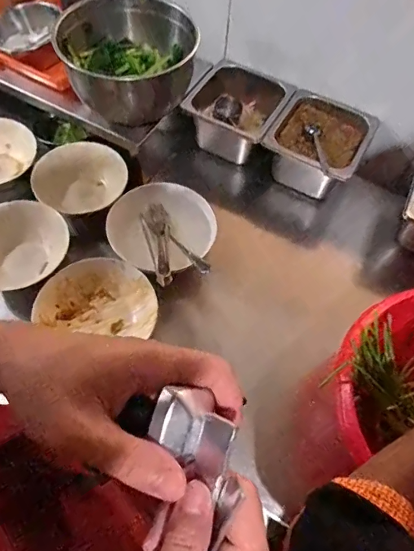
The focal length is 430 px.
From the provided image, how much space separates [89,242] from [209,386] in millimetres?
522

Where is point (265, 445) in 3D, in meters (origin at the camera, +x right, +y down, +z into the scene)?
(0.080, 0.232, 0.591)

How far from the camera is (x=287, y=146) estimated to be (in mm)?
767

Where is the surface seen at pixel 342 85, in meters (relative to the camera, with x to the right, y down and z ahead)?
(0.275, -0.386, 0.882)

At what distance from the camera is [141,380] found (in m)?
0.237

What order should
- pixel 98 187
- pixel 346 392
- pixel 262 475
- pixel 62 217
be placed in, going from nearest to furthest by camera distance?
pixel 346 392
pixel 262 475
pixel 62 217
pixel 98 187

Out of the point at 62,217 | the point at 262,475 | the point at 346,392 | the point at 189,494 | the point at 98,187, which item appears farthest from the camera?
the point at 98,187

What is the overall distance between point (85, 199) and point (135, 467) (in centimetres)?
63.1

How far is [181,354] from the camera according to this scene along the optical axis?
244 millimetres

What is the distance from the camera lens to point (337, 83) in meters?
0.879

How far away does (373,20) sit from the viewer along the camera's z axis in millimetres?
797

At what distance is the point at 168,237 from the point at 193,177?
25.4 centimetres

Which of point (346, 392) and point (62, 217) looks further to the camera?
point (62, 217)

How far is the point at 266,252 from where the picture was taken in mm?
744

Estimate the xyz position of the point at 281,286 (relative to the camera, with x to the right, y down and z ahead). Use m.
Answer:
(0.122, 0.018, 0.706)

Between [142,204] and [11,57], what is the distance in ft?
1.129

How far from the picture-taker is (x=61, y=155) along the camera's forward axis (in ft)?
2.429

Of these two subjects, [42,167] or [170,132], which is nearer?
[42,167]

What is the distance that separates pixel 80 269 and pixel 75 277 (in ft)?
0.049

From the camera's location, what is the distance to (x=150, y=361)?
23.9cm

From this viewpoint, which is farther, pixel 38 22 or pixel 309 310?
pixel 38 22

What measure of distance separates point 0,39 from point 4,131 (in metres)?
0.160

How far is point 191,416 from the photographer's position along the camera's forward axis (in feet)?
0.767
